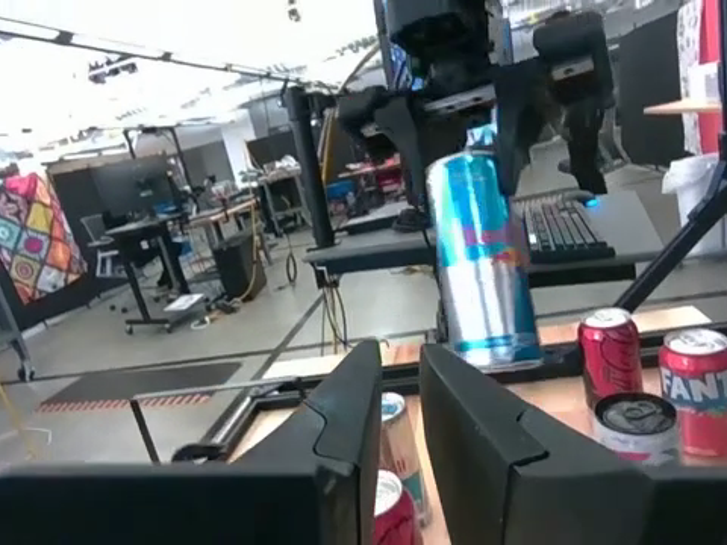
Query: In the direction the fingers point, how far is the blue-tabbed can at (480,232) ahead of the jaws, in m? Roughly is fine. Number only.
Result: 0.20
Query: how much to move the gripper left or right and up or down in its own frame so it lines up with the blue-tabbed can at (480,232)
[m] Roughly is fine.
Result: 0.07 right / 0.02 down
